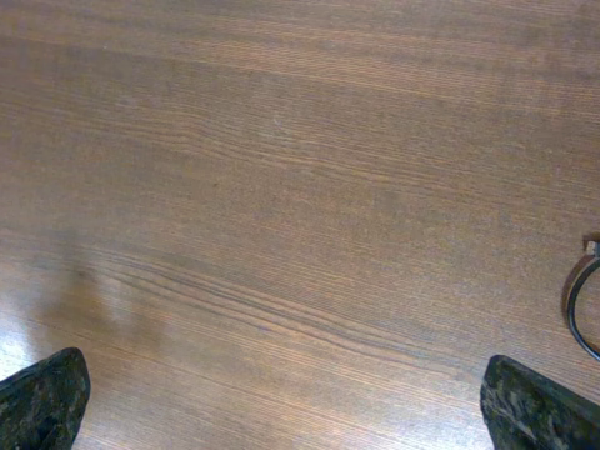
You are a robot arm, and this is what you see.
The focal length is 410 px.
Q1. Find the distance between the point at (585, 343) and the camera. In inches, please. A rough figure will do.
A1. about 15 inches

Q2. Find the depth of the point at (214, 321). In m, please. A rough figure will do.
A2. about 0.44 meters

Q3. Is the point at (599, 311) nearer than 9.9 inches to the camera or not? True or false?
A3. false

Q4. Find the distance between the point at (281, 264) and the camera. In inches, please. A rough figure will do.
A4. about 17 inches

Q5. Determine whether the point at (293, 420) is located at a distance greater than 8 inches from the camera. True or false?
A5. true

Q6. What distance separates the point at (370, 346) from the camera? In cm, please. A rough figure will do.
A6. about 41 centimeters

